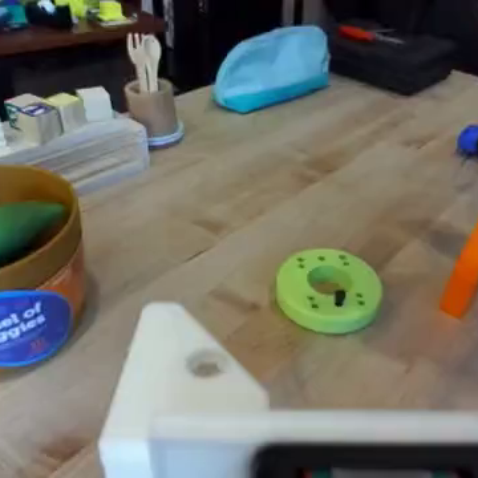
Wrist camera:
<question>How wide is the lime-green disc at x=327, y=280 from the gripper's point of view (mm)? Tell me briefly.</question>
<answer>For the lime-green disc at x=327, y=280, the width is 87 mm.</answer>
